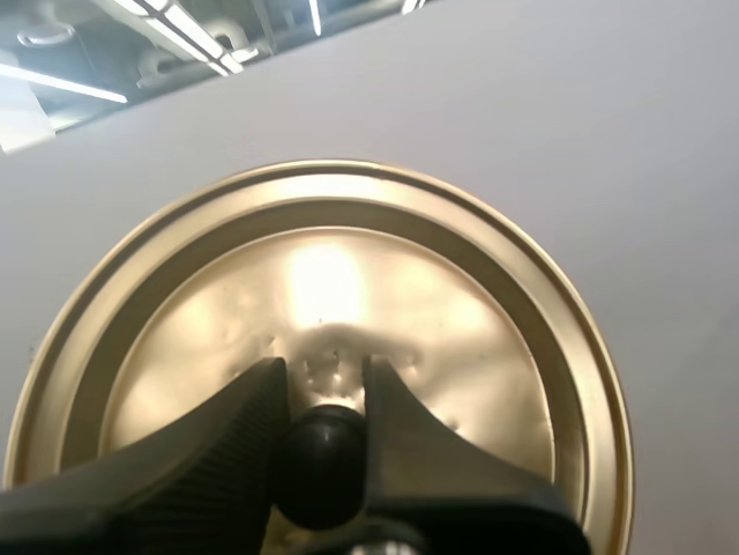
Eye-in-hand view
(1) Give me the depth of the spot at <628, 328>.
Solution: Estimated at 48.7 centimeters.
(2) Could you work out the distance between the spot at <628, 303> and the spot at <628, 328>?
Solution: 2.8 centimeters or so.
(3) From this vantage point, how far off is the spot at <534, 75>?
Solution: Roughly 41.0 centimeters.
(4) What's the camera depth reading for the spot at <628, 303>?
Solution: Depth: 48.3 centimeters.
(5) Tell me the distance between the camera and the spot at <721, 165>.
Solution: Looks like 45.3 centimeters.
